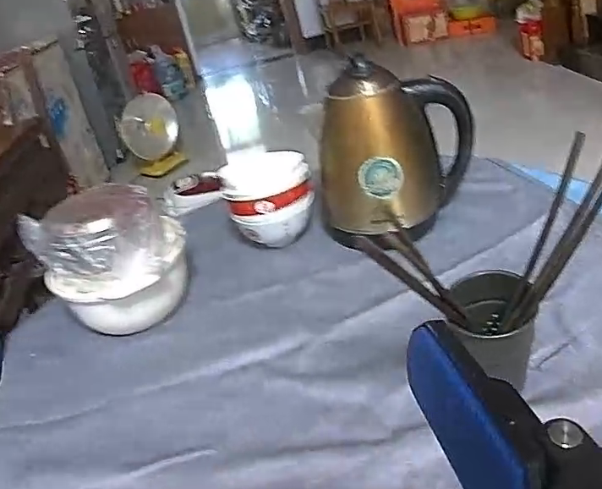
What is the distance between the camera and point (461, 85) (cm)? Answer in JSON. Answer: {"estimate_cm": 298.8}
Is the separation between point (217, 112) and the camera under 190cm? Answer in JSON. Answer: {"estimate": false}
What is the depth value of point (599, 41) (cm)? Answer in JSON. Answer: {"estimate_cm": 271.1}
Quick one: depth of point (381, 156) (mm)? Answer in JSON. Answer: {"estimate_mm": 610}
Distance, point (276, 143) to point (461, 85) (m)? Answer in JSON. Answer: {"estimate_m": 1.219}
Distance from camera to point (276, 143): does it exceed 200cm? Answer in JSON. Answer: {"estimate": true}
